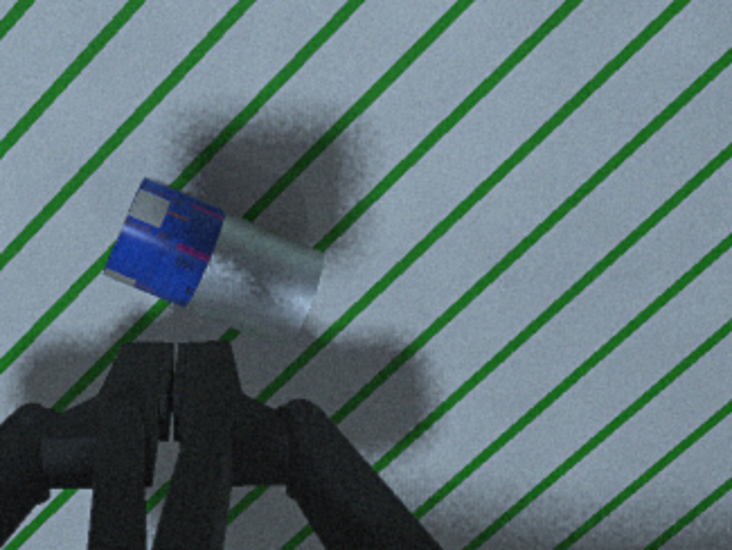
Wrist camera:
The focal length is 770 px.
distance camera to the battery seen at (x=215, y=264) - 8.8 inches
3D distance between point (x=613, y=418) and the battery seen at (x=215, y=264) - 6.3 inches
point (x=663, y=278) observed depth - 11.3 inches
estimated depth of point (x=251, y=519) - 11.4 inches
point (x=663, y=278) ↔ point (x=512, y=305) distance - 2.0 inches
